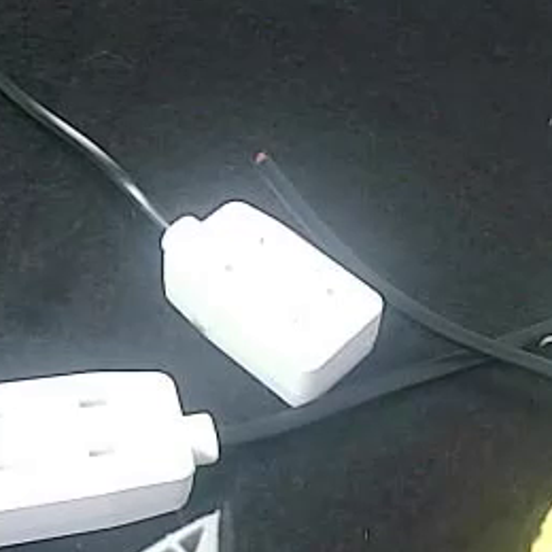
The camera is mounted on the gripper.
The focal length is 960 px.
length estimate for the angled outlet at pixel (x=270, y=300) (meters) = 0.056
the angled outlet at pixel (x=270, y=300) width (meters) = 0.033
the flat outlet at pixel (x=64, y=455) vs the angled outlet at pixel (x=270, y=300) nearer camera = flat outlet
